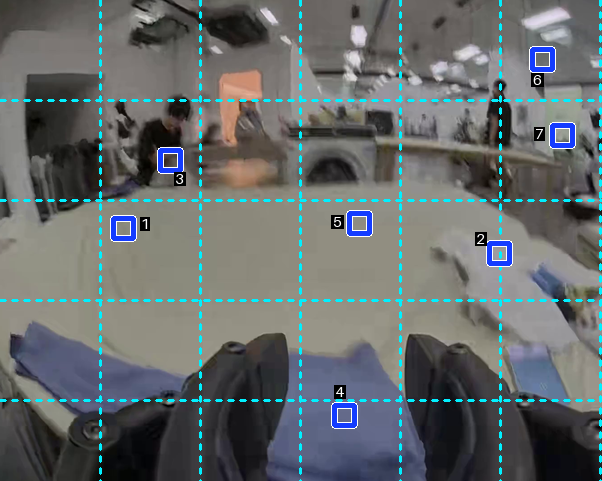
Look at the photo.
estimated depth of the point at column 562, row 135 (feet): 8.2
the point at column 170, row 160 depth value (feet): 5.9
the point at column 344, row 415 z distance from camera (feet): 0.8
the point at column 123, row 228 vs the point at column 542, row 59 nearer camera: point at column 123, row 228
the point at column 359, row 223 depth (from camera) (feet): 2.3
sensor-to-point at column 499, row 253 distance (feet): 1.4
